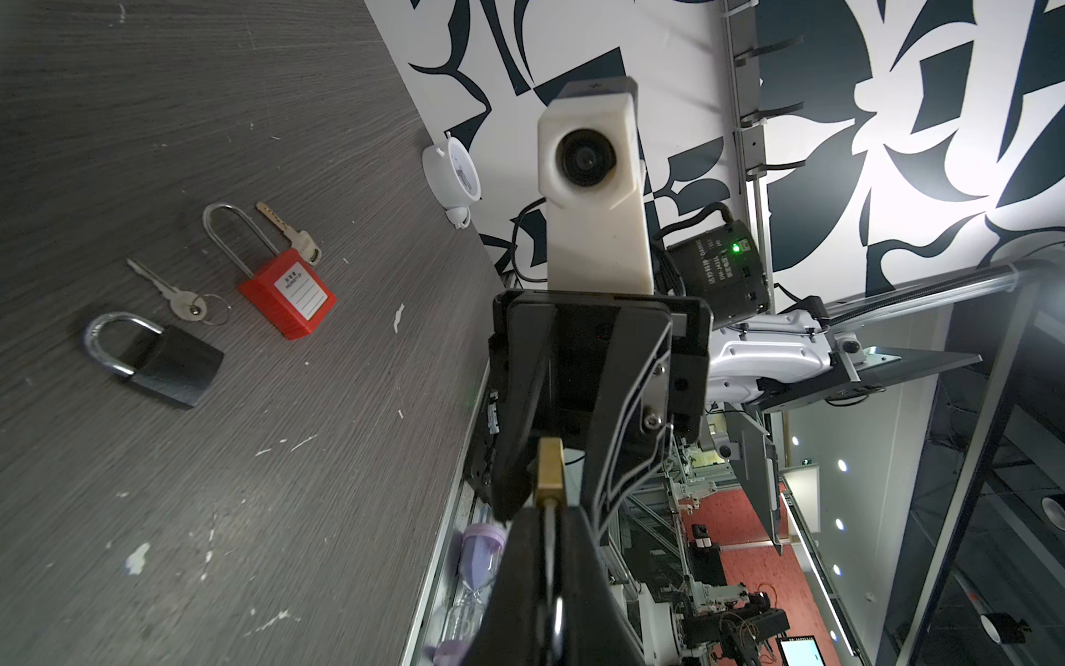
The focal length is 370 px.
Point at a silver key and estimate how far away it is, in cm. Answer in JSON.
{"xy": [186, 303], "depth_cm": 20.5}
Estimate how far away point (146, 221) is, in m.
0.198
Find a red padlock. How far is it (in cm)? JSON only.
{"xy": [286, 289], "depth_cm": 24.3}
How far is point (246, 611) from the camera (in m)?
0.198
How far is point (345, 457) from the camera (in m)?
0.278
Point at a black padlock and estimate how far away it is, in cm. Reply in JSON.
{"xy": [175, 373], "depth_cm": 18.5}
